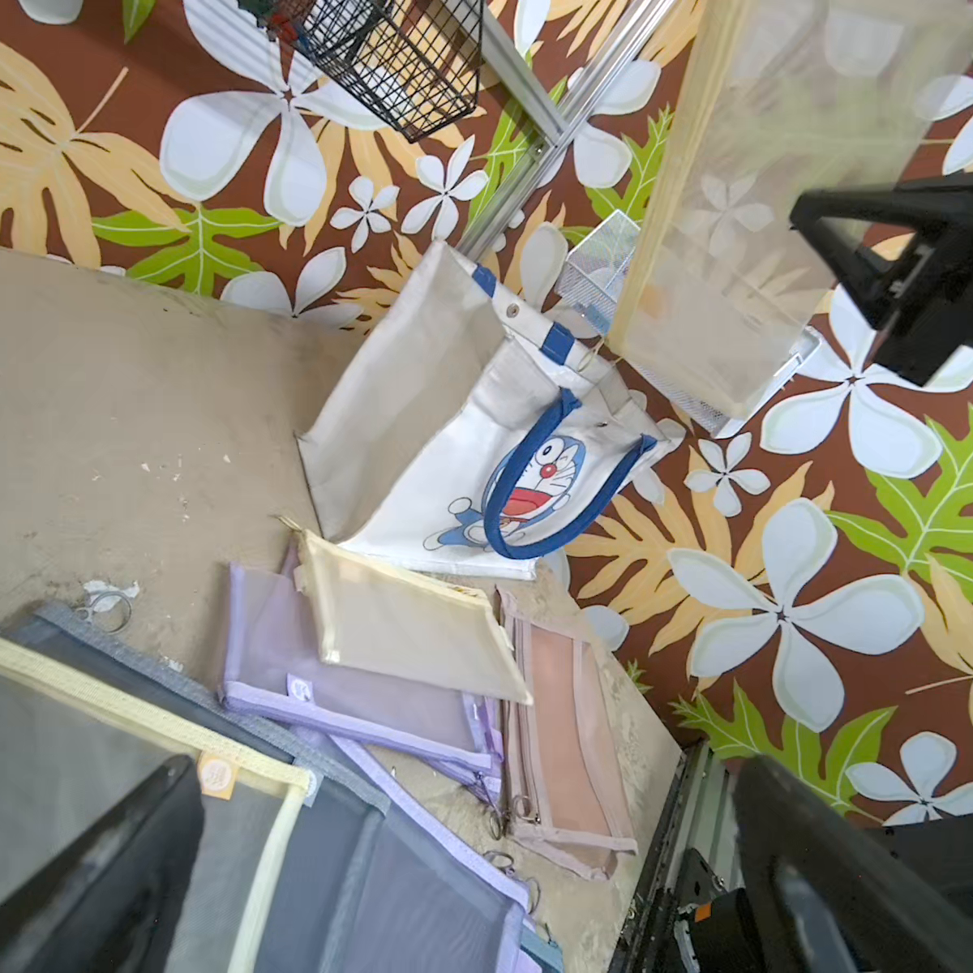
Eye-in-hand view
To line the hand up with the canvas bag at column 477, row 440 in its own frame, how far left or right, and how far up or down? Right: 0.5 centimetres and down: 9.0 centimetres
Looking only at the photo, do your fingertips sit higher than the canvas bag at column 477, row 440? No
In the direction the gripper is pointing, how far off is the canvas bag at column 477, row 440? 35.8 centimetres
